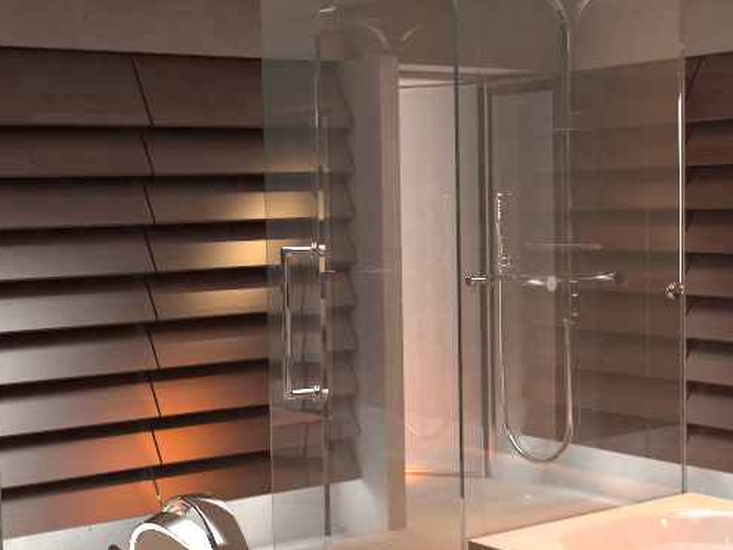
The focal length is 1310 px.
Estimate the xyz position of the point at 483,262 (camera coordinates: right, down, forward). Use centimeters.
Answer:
(31, -3, 352)

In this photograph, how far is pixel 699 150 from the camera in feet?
19.2

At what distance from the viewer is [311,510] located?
11.6 feet

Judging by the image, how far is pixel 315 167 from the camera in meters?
3.32

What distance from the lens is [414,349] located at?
454 cm

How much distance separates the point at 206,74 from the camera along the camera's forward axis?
5.29 metres

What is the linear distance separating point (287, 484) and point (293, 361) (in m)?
0.41

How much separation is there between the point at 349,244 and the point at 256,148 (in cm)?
118

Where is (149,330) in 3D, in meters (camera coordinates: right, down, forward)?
(-0.85, 0.22, 5.12)

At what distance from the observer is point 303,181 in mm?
3485

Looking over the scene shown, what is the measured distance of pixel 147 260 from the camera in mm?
5041

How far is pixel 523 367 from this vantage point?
11.9 feet

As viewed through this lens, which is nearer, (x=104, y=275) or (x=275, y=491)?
(x=275, y=491)

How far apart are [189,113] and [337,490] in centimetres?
168

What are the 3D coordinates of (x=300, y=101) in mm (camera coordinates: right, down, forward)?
(-176, -462, 3488)

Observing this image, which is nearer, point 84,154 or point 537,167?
point 537,167

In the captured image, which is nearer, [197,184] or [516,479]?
[516,479]

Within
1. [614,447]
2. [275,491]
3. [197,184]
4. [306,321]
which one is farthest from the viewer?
[197,184]

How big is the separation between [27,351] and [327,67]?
157 centimetres

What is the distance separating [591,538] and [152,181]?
2347 millimetres

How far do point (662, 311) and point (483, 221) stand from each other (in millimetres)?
766

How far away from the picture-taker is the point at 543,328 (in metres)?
3.66

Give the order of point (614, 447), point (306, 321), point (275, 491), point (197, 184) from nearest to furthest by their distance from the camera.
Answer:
point (306, 321) < point (614, 447) < point (275, 491) < point (197, 184)
